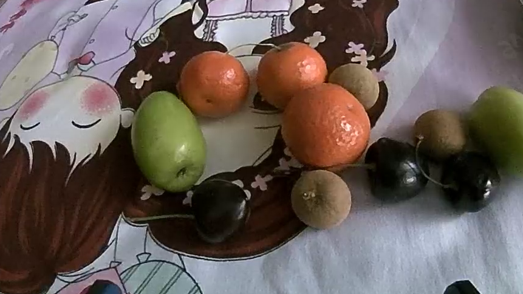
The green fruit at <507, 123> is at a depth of fifteen centimetres.
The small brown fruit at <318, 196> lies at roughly sixteen centimetres from the camera.
